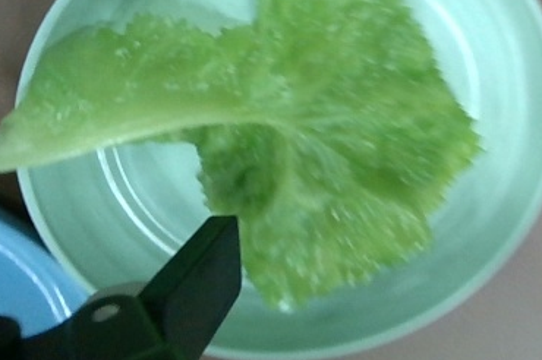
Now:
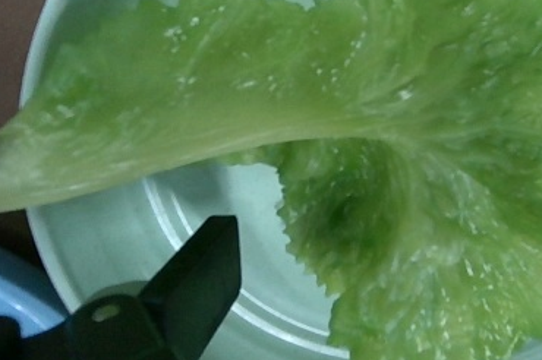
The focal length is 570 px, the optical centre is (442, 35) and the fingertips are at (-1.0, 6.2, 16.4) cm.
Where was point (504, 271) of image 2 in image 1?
[360, 217]
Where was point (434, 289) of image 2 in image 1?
[308, 228]
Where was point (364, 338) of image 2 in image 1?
[256, 261]
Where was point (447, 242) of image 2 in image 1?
[313, 194]
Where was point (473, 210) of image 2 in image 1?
[335, 173]
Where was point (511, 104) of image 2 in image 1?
[363, 101]
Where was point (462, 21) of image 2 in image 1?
[325, 43]
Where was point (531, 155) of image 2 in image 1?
[377, 136]
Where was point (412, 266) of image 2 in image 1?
[288, 210]
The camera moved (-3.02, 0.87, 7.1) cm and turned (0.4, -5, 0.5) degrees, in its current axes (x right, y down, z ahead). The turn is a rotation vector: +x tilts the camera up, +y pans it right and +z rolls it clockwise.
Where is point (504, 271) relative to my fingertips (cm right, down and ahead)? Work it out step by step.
In image 1: (360, 217)
Lens distortion: small
With the camera's turn undone = (360, 217) rotated by (-0.4, 5, -0.5) degrees = (412, 220)
Disparity in x = 412 − 504 = -92 px
Pixels from centre = 412 − 442 = -30 px
Depth = (focal length × move right − pixels from centre × move ahead) ÷ disparity = (570 × (-3.02) − (-30) × 7.1) ÷ (-92) = (-1721.4 − (-213)) ÷ (-92) = -1508.4 ÷ (-92) = 16.4 cm
Right of the camera = (x − centre x) × depth ÷ focal length = (504 − 442) × 16.4 ÷ 570 = 1.8 cm
Down from the camera = (y − centre y) × depth ÷ focal length = (271 − 35) × 16.4 ÷ 570 = 6.8 cm
From the fingertips = (right, down, depth) − fingertips = (1.8, 6.8, 16.4) − (-1.0, 6.2, 16.4) = (2.8, 0.6, 0.0) cm
Between the fingers? maybe
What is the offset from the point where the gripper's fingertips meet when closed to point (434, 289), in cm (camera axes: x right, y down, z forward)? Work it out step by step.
In image 1: (308, 228)
Lens distortion: small
With the camera's turn undone = (308, 228) rotated by (-0.4, 5, -0.5) degrees = (361, 230)
Disparity in x = 361 − 434 = -73 px
Pixels from centre = 361 − 442 = -81 px
Depth = (focal length × move right − pixels from centre × move ahead) ÷ disparity = (570 × (-3.02) − (-81) × 7.1) ÷ (-73) = (-1721.4 − (-575.1)) ÷ (-73) = -1146.3 ÷ (-73) = 15.7 cm
Right of the camera = (x − centre x) × depth ÷ focal length = (434 − 442) × 15.7 ÷ 570 = -0.2 cm
Down from the camera = (y − centre y) × depth ÷ focal length = (289 − 35) × 15.7 ÷ 570 = 7.0 cm
From the fingertips = (right, down, depth) − fingertips = (-0.2, 7.0, 15.7) − (-1.0, 6.2, 16.4) = (0.8, 0.8, -0.7) cm
Between the fingers? yes
